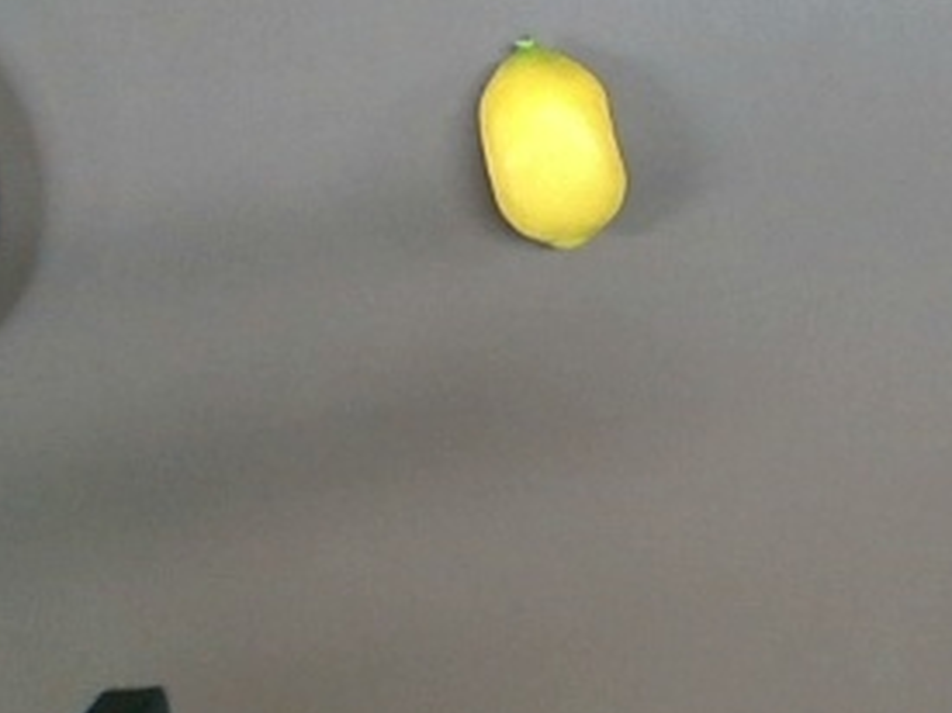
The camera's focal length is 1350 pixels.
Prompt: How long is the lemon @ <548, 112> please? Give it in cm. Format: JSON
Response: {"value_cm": 9.3}

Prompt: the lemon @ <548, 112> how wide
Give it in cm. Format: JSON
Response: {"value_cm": 5.5}

